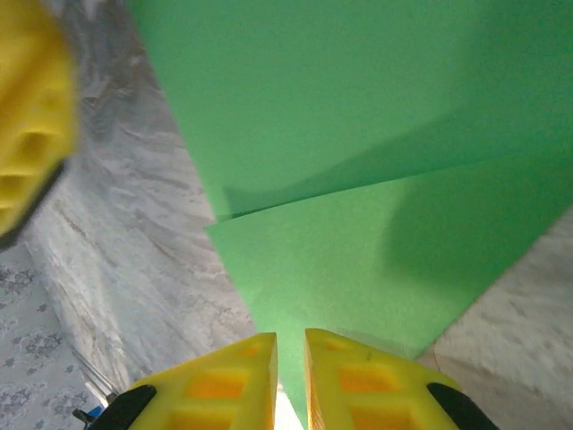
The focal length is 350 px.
<question>For this image, determine the depth of pixel 414,302. In centimeters, please.</question>
<answer>Approximately 8 centimetres.</answer>
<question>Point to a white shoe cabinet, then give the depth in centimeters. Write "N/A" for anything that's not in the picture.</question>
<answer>N/A</answer>
